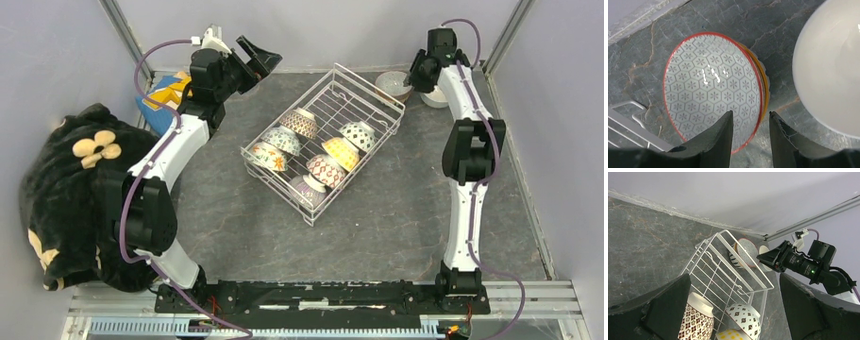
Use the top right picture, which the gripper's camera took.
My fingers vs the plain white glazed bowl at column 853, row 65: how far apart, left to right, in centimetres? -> right: 9.4 centimetres
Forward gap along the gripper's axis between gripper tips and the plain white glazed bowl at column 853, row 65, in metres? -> 0.043 metres
